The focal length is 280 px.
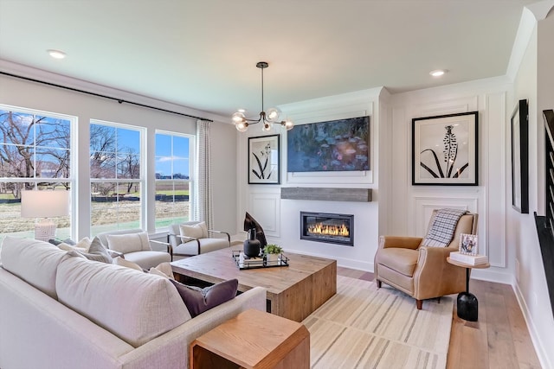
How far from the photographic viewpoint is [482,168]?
3809mm

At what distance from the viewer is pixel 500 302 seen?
3.10 metres

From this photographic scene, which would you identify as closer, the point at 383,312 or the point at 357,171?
the point at 383,312

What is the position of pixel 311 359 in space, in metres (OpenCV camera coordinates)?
(0.25, 1.30, 2.11)

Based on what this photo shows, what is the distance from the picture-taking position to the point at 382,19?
2.36 m

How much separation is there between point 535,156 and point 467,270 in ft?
4.03

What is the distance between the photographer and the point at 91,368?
43.6 inches

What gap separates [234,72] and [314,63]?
0.99 meters

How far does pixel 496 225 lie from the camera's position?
3736 millimetres

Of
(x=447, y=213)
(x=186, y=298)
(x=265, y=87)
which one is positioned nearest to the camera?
(x=186, y=298)

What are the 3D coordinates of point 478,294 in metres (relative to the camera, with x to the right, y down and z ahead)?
(2.36, 1.29, 3.34)

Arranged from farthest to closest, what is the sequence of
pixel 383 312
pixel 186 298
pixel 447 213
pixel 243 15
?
pixel 447 213 → pixel 383 312 → pixel 243 15 → pixel 186 298

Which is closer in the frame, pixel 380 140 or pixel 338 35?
pixel 338 35

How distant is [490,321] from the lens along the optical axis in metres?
2.69

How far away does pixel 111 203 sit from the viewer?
4285 millimetres

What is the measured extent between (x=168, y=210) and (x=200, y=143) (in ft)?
4.42

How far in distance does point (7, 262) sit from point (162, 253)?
5.93 ft

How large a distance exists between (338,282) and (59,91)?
14.3ft

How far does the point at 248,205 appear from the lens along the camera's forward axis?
19.5 feet

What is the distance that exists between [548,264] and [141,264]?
3.64 m

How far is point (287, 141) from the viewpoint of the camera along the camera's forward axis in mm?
5090

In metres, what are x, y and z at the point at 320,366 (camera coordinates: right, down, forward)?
(0.31, 1.30, 2.02)

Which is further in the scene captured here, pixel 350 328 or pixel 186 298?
pixel 350 328
